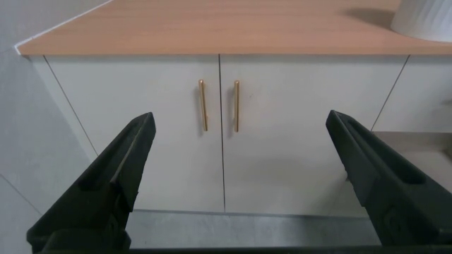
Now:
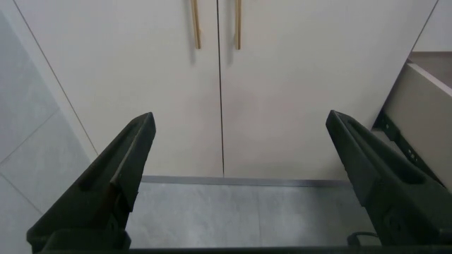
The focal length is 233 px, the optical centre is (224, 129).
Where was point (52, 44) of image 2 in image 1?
[90, 122]
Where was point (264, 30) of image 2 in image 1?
[257, 117]
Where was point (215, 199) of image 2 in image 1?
[216, 228]
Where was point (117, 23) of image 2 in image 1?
[142, 110]
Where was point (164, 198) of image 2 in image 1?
[172, 226]
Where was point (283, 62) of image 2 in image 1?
[273, 137]
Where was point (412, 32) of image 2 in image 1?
[372, 121]
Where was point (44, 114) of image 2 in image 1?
[80, 170]
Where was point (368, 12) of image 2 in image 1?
[337, 108]
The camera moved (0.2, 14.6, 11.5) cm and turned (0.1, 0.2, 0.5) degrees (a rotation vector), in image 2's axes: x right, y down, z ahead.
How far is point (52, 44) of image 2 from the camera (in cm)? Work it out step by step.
Match in image 1: (90, 122)
Lens distortion: small
Corrected for the turn = (90, 122) rotated by (-0.1, -0.2, -0.5) degrees = (89, 124)
Parallax in y = 124 − 44 = 80 px
Pixels from centre = 124 − 129 = -5 px
Depth = (focal length × move down − pixels from centre × move ahead) / parallax = (233 × 14.6 − (-5) × 11.5) / 80 = (3401.8 − (-57.5)) / 80 = 3459.3 / 80 = 43.2 cm
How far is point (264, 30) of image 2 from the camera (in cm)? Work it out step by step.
Match in image 1: (257, 117)
Lens distortion: small
Corrected for the turn = (257, 117) rotated by (-0.1, -0.2, -0.5) degrees = (256, 117)
Parallax in y = 117 − 30 = 87 px
Pixels from centre = 117 − 129 = -12 px
Depth = (focal length × move down − pixels from centre × move ahead) / parallax = (233 × 14.6 − (-12) × 11.5) / 87 = (3401.8 − (-138)) / 87 = 3539.8 / 87 = 40.7 cm
